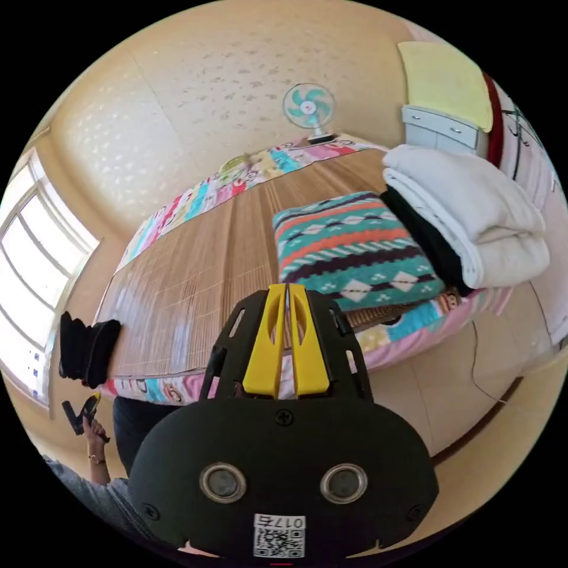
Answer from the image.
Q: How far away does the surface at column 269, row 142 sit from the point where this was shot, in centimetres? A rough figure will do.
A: 100 centimetres.
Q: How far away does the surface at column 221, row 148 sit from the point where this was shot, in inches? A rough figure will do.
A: 38 inches.
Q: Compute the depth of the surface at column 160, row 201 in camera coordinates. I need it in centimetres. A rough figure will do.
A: 118 centimetres.
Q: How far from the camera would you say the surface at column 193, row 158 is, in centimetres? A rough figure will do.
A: 98 centimetres.
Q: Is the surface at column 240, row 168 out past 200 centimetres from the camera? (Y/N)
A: N.
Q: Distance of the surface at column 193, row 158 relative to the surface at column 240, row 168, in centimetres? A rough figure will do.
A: 55 centimetres.
